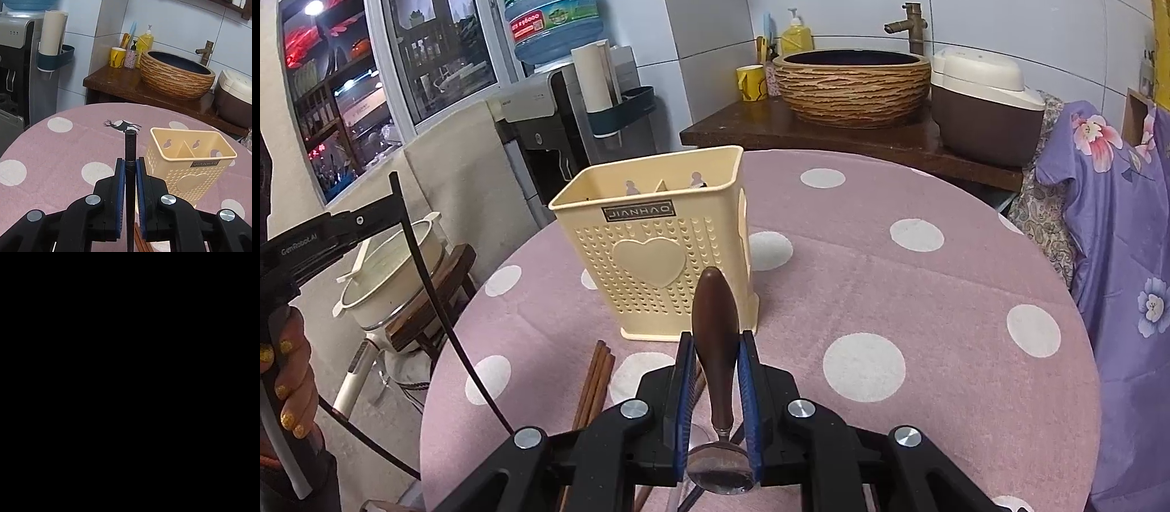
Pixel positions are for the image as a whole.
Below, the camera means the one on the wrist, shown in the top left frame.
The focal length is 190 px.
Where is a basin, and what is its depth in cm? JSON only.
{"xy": [177, 74], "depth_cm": 75.2}
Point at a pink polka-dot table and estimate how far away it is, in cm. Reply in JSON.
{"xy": [56, 155], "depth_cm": 39.4}
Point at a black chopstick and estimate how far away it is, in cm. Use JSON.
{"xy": [130, 146], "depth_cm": 11.8}
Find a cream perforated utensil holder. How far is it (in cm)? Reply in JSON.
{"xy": [192, 164], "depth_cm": 25.2}
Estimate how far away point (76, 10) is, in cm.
74.9
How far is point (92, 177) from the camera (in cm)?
36.9
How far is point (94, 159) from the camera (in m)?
0.41
